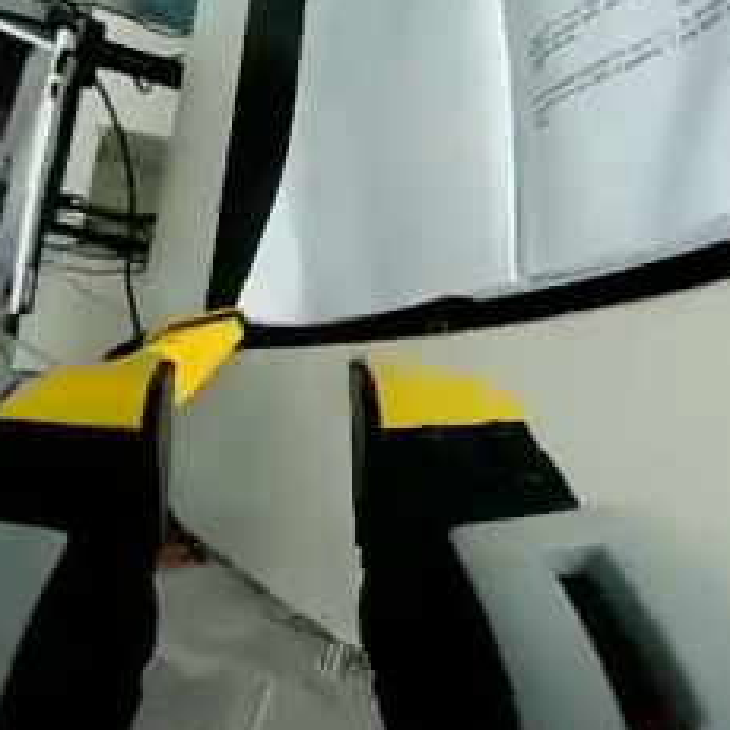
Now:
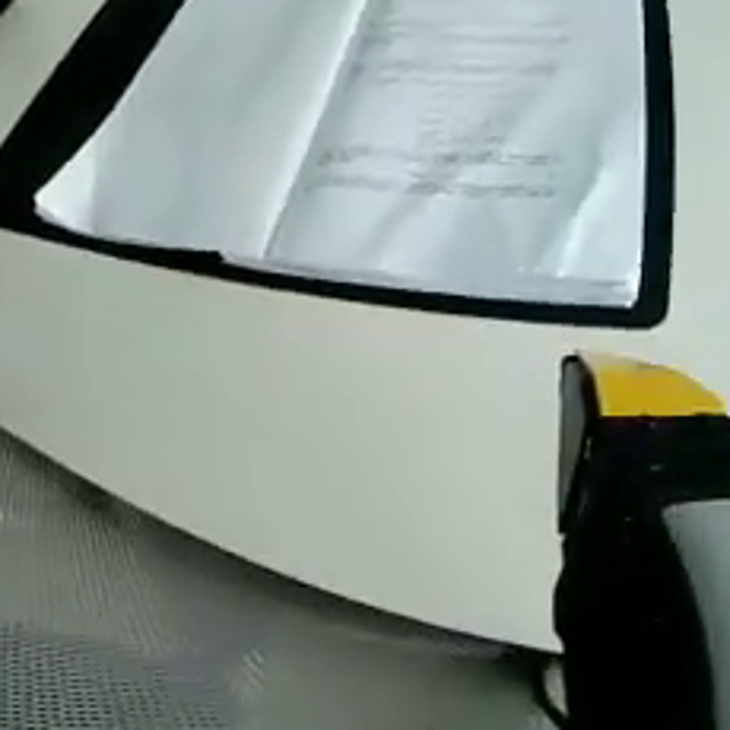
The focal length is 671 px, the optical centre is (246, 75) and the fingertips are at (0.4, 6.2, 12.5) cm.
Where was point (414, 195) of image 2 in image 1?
[703, 35]
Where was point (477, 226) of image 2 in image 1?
out of view
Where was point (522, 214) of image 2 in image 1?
out of view
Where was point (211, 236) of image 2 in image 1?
[441, 270]
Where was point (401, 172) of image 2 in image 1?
[661, 10]
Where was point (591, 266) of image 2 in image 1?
out of view
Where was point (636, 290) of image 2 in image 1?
out of view
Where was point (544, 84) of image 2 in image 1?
out of view
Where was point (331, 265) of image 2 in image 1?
[628, 240]
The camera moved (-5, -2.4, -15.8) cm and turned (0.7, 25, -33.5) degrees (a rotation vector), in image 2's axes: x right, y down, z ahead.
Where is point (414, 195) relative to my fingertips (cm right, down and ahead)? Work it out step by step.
In image 1: (703, 35)
Lens distortion: too large to triangulate
Estimated depth ≈ 32.1 cm
Right of the camera ≈ 8.3 cm
Down from the camera ≈ 5.9 cm
Offset = (right, down, depth) − fingertips = (8.3, 5.9, 32.1) − (0.4, 6.2, 12.5) = (7.9, -0.3, 19.6) cm
Would closing now pinch that exact spot? no
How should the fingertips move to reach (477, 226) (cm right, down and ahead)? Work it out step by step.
In image 1: out of view, so can't triangulate
Estimated depth ≈ 29.1 cm
Right of the camera ≈ 10.7 cm
Down from the camera ≈ 7.0 cm
Offset = (right, down, depth) − fingertips = (10.7, 7.0, 29.1) − (0.4, 6.2, 12.5) = (10.3, 0.8, 16.6) cm
Would closing now pinch that exact spot? no
